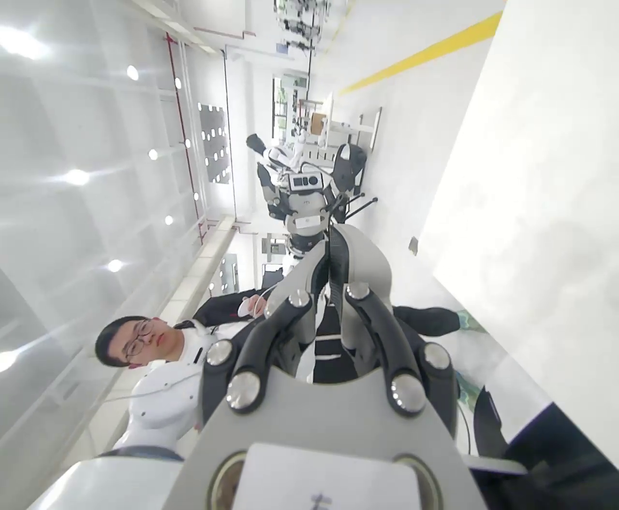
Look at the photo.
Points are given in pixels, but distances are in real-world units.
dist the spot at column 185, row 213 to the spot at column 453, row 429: 21.4 feet.
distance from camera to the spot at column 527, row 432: 1.8 feet.
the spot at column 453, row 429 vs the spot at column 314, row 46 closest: The spot at column 453, row 429.
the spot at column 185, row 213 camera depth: 17.8 feet.
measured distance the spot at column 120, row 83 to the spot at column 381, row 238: 16.8 feet.
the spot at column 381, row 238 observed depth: 7.5 feet.
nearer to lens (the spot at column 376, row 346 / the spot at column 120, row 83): The spot at column 376, row 346.
